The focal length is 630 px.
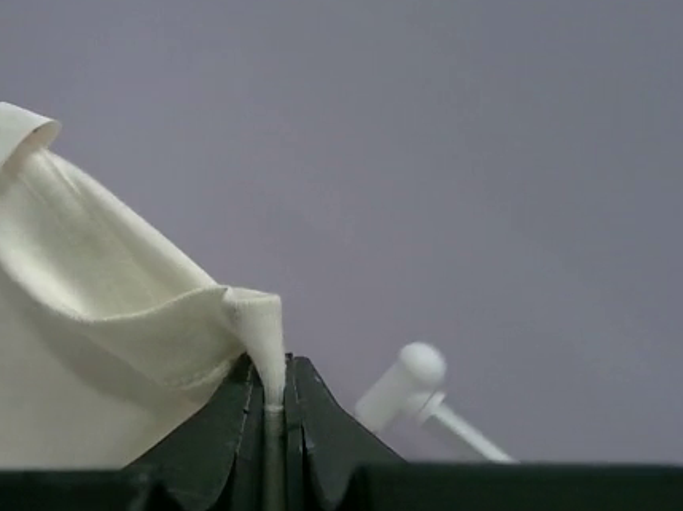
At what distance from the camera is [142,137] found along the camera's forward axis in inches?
23.86

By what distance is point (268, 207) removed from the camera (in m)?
0.589

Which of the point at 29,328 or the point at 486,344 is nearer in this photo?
the point at 29,328

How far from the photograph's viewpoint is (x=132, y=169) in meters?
0.618

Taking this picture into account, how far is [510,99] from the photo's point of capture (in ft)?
1.681

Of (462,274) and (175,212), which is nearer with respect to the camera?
(462,274)

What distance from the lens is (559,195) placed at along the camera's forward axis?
0.519 m

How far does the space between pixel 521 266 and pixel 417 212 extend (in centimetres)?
9.7

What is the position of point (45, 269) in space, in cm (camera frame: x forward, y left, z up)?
(16.7, 8.3, -0.4)

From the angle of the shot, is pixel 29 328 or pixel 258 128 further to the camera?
pixel 258 128

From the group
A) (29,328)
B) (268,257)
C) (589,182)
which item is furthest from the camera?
(268,257)

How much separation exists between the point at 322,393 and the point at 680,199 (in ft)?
1.531

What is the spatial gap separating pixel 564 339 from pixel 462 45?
256 millimetres

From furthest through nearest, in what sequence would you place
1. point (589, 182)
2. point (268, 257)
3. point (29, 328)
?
point (268, 257), point (589, 182), point (29, 328)

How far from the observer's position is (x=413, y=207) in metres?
0.553

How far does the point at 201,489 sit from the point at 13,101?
26.96 inches

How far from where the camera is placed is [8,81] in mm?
632

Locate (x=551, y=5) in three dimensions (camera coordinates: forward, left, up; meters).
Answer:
(0.490, -0.155, 0.186)

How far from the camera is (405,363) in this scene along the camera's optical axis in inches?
15.06

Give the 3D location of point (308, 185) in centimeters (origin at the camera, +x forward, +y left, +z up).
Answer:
(57.3, 3.1, 6.3)

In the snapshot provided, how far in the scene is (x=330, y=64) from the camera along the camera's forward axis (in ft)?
1.779

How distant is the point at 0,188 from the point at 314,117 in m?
0.411

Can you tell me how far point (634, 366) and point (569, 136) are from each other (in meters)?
0.197
